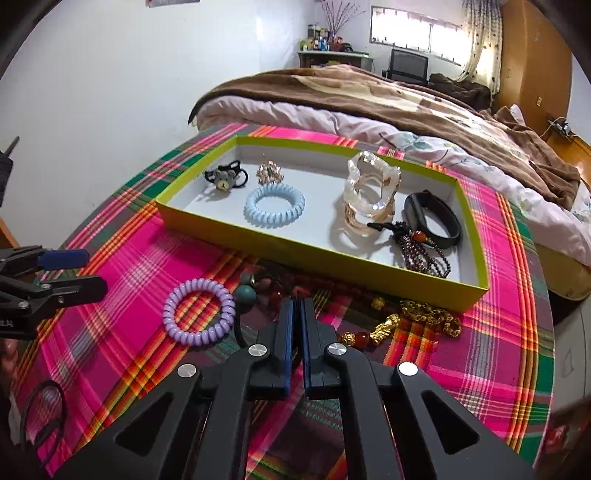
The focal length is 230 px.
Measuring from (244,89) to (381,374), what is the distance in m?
0.861

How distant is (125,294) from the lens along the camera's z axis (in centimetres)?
15.2

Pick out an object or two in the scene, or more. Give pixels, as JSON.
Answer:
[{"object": "purple coil tie", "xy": [200, 318]}, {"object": "red beads", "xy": [276, 298]}]

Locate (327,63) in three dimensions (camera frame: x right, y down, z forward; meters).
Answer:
(0.378, -2.053, 1.887)

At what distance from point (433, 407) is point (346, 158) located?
0.806ft

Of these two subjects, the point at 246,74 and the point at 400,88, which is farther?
the point at 246,74

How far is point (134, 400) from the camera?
0.097 metres

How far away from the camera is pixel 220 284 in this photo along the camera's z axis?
0.154 metres

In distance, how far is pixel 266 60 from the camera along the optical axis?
5.089 ft

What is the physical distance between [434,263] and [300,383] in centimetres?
13.3

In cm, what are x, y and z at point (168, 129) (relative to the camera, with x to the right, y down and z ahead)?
(-81.0, -76.6, 116.3)

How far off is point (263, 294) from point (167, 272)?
0.282 feet

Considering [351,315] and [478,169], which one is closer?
[351,315]

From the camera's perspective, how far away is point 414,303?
141 millimetres

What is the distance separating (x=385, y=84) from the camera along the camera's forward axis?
39.79 inches

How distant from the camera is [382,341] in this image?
0.129 meters

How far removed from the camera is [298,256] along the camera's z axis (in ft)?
0.495

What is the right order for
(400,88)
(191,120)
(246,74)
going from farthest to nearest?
1. (246,74)
2. (400,88)
3. (191,120)
